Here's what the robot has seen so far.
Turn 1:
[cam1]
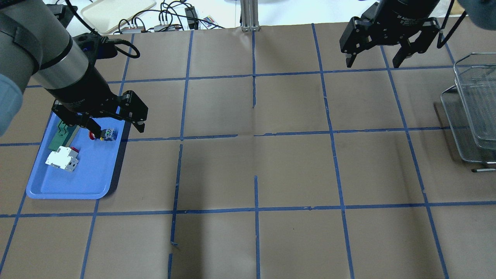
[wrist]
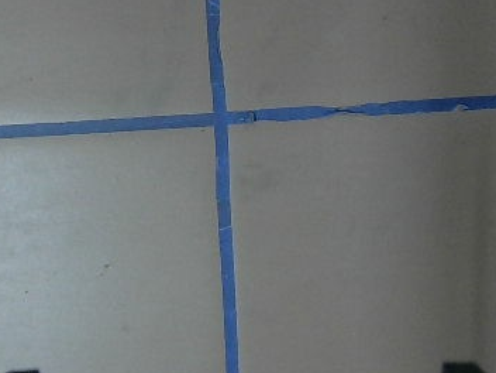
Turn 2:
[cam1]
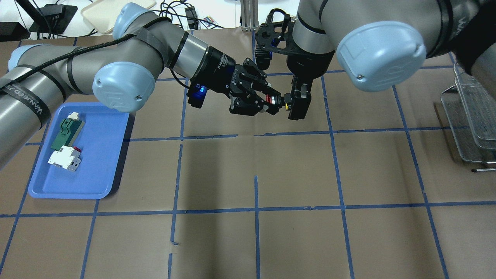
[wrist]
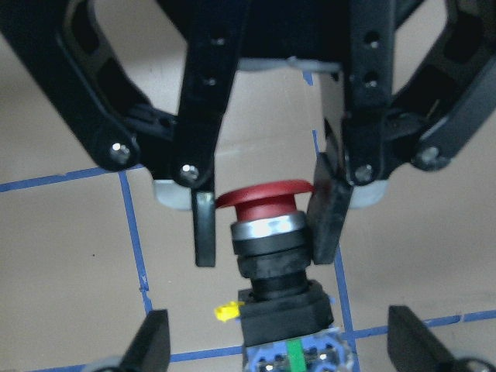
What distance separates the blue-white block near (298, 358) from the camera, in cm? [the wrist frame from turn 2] around 12.5 centimetres
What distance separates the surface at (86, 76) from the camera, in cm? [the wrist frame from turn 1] around 47.6 centimetres
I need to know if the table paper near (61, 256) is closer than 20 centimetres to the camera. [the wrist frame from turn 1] no
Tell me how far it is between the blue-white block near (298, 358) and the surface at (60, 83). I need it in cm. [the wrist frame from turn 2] around 11.2 centimetres
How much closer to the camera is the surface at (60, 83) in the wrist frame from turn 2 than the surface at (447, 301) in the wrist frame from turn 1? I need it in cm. 44.1 centimetres
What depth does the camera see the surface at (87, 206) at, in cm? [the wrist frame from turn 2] around 44.6 centimetres
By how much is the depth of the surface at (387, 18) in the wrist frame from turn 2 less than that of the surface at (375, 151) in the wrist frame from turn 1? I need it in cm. 42.2 centimetres
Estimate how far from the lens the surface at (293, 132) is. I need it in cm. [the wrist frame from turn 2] around 42.2 centimetres
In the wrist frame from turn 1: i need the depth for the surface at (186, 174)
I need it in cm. around 49.6 centimetres
